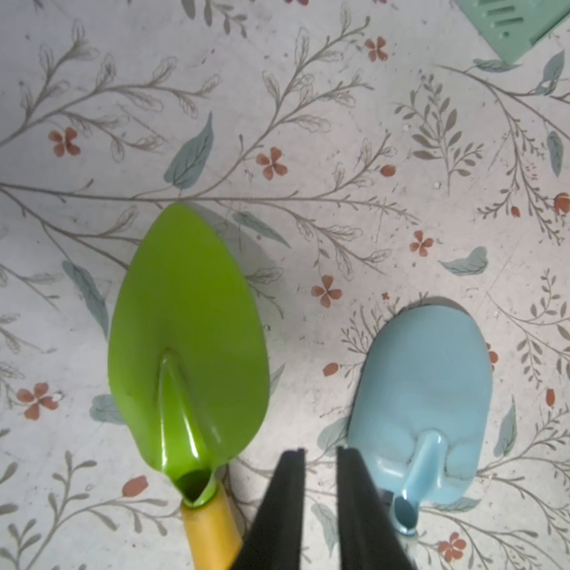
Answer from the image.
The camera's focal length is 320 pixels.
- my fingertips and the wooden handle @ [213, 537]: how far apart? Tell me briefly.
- Around 5.8 centimetres to the wooden handle @ [213, 537].
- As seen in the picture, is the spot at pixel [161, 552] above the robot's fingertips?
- No.
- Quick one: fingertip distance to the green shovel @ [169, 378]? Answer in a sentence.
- It's 5.7 centimetres.
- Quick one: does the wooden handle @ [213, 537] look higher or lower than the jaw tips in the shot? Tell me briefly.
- In the shot, the wooden handle @ [213, 537] appears lower than the jaw tips.
